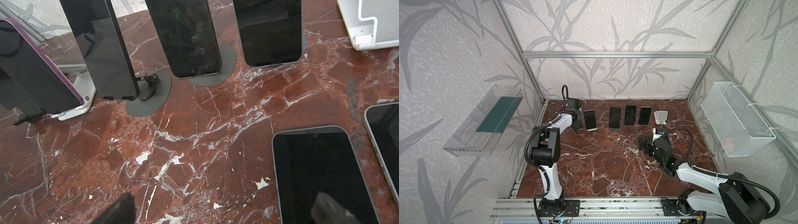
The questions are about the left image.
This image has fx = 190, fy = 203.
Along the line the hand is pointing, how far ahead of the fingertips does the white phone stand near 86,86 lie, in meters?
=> 0.284
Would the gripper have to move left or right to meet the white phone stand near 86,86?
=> left
